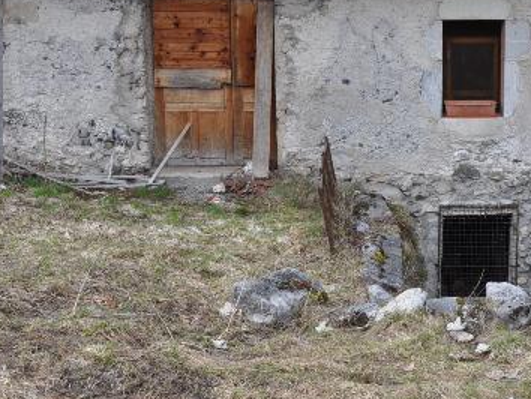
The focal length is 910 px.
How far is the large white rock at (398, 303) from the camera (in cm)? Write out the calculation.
Edges: (378, 309), (427, 299)
Actual span ≈ 35.9 cm
Span in pixels = √((427 − 378)² + (309 − 299)²) = 50 px
Distance from the camera = focal length × actual span / span in pixels = 910 × 35.9 / 50 = 653.4 cm
